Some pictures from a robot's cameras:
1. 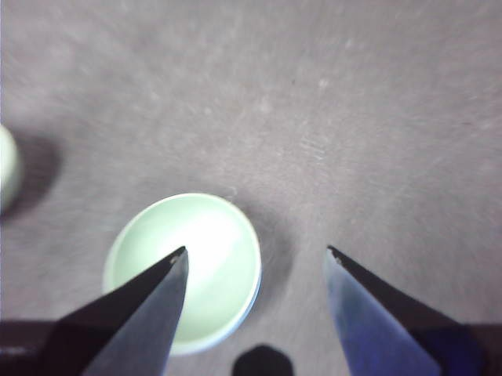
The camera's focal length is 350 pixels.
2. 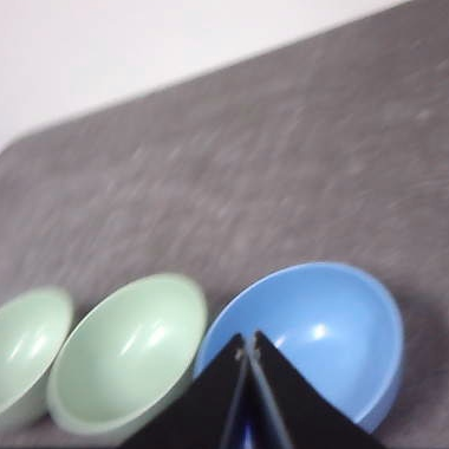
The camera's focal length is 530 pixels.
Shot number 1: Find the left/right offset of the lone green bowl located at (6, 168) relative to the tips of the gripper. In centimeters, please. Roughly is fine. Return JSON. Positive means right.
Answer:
{"right_cm": -26}
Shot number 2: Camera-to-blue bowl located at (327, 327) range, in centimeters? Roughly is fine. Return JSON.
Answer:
{"value_cm": 38}
